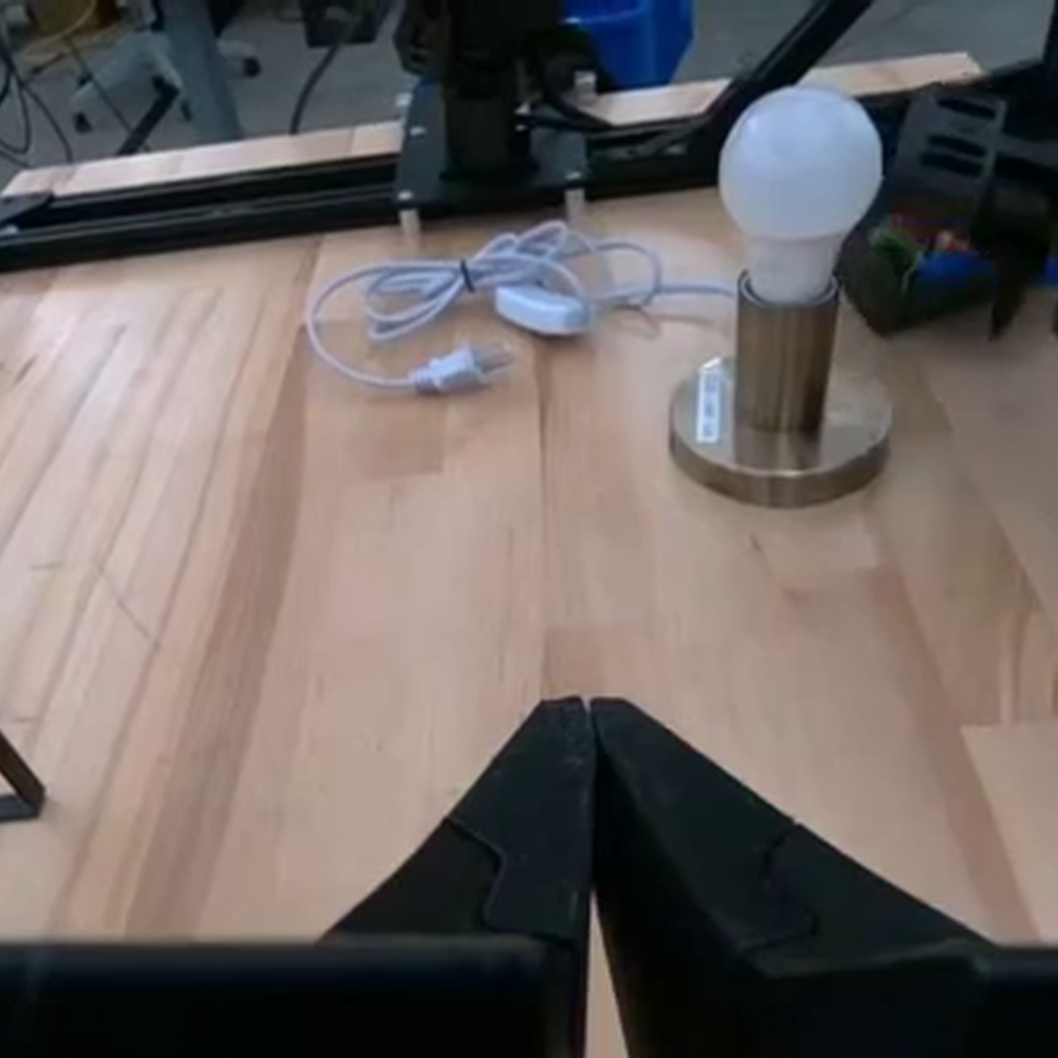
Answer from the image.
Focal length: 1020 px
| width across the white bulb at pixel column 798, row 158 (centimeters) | 5.4 |
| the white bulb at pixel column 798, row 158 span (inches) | 3.0 |
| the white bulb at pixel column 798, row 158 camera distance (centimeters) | 36.1 |
